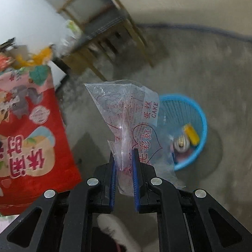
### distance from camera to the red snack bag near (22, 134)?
~13.0 centimetres

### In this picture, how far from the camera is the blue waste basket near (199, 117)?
~39.3 centimetres

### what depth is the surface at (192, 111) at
~41.5 centimetres

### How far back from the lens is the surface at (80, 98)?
~120.2 centimetres

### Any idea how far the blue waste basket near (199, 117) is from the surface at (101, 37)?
~65.0 centimetres

